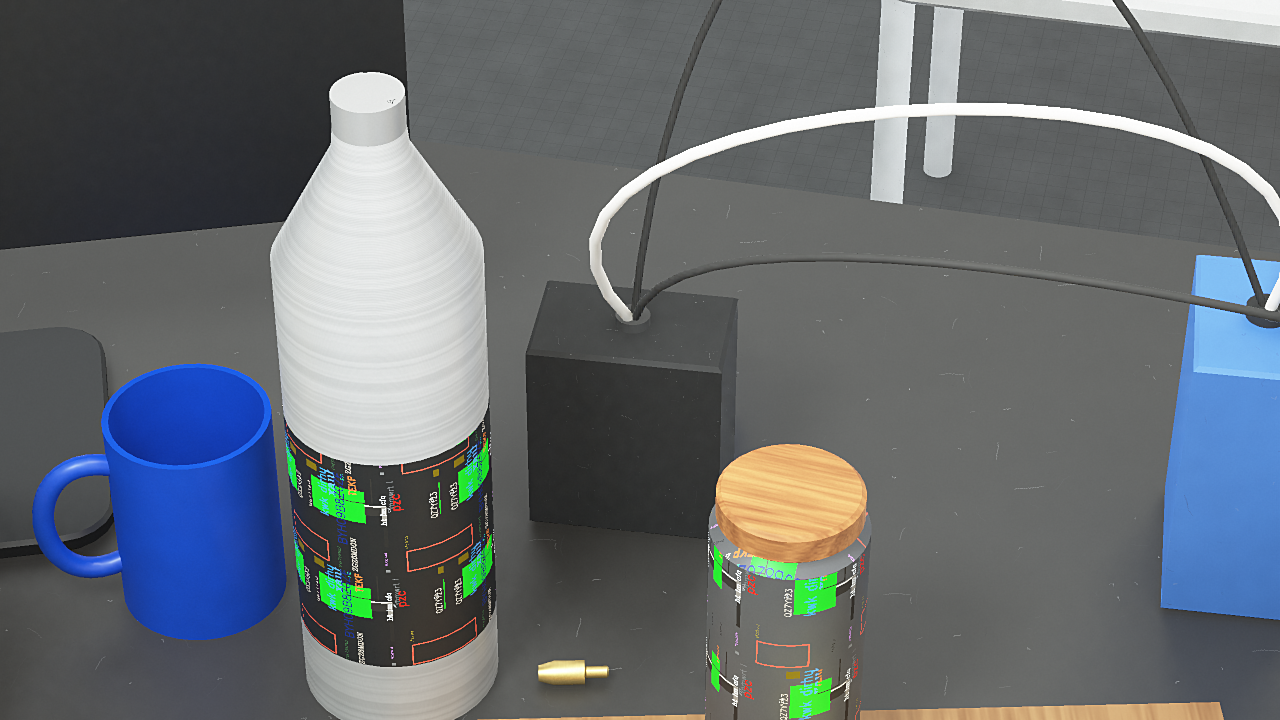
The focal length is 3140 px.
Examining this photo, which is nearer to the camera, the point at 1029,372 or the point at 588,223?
the point at 1029,372

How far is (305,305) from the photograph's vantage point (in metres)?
1.268

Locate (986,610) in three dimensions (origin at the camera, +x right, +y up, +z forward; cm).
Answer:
(16.2, -11.7, 146.9)

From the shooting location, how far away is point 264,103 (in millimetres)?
1461

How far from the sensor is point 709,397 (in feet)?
4.765

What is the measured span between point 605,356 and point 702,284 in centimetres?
23.0

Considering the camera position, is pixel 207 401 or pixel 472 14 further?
pixel 472 14

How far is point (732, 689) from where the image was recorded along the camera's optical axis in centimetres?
134.4

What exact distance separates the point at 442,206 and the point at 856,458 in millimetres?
357

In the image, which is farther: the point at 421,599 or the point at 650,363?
the point at 650,363

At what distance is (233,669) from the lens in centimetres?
143.6

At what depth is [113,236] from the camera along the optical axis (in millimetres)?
1491

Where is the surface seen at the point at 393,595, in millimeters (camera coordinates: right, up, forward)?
(-106, -101, 1353)

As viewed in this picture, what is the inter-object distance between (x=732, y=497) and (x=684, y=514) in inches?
7.72

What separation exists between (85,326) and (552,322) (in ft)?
0.989

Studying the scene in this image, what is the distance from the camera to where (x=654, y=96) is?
3267mm

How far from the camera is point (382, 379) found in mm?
1281
